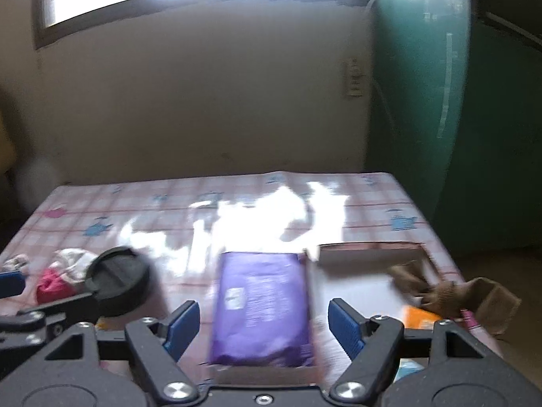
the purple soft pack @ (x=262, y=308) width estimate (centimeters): 9
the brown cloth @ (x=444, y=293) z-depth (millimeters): 295
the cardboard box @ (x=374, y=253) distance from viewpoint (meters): 0.41
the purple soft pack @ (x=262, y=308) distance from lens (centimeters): 28
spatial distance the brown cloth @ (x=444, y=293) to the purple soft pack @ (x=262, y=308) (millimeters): 214
